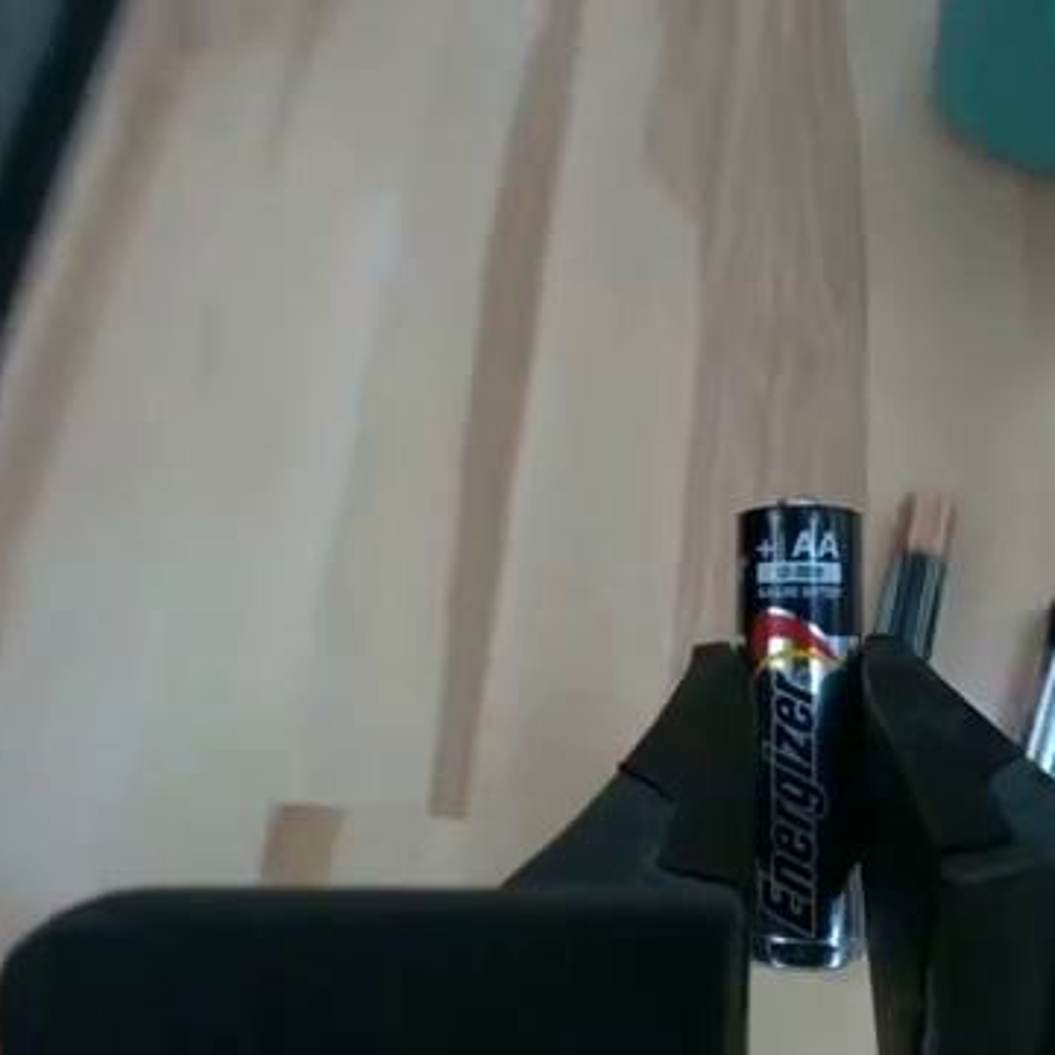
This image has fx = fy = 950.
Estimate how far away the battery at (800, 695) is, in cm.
9.1
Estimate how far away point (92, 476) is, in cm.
24.7
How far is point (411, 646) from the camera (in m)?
0.231
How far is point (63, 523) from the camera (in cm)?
24.3
